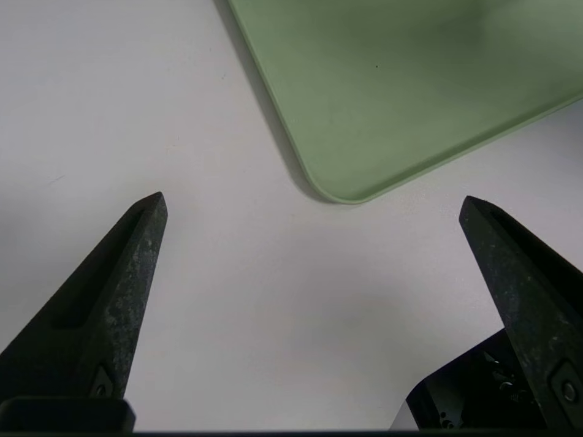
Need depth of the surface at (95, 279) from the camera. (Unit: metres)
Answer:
0.086 m
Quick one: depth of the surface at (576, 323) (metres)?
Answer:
0.077 m
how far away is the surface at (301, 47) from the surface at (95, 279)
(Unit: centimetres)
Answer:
24.3 cm
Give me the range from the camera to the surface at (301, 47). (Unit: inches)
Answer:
11.1 in
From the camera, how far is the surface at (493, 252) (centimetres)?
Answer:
10.7 cm
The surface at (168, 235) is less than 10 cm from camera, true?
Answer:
no
